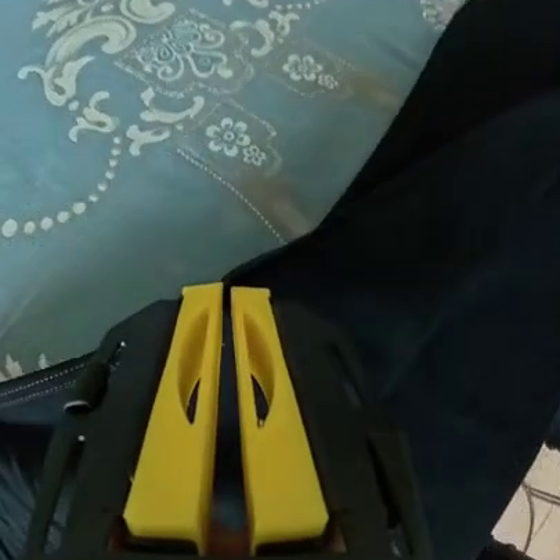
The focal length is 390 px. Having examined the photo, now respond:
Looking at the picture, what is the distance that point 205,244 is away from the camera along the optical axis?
0.917 ft

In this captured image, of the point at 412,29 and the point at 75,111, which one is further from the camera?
the point at 412,29

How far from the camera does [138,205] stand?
27.7 cm

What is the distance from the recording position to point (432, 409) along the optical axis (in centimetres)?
26.5

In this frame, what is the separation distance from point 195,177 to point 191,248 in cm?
5.7

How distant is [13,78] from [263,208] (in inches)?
10.47

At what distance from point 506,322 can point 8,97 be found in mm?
466

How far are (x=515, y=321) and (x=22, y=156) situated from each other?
16.62 inches

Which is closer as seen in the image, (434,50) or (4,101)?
(4,101)

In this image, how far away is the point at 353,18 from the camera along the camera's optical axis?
1.178 feet

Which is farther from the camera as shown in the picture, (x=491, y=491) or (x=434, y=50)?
(x=434, y=50)

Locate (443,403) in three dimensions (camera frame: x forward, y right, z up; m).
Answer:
(0.268, 0.122, -0.088)

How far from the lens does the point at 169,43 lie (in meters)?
0.31

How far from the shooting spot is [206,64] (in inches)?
12.37

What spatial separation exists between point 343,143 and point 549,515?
1.22 m

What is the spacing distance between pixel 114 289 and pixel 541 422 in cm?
36.1

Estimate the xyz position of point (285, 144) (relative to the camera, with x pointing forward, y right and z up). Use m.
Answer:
(0.308, 0.006, 0.110)

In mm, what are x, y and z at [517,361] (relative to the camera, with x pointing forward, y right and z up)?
(284, 196, -63)

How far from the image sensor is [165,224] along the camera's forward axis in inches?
10.91

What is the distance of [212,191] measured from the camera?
0.948 ft

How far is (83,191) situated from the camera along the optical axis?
0.889 feet
